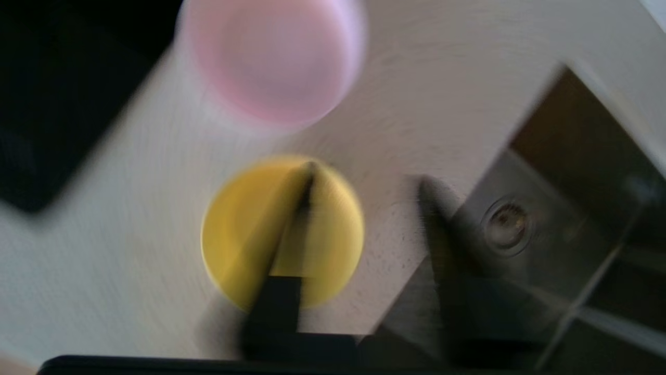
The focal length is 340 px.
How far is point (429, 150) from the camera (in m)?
0.327
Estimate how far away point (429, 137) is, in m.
0.325
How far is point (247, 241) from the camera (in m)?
0.291
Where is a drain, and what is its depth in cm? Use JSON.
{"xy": [507, 224], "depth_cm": 63.3}
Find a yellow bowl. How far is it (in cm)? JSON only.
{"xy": [241, 202], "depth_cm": 28.7}
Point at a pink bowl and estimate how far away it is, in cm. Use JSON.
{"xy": [278, 48], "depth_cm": 27.1}
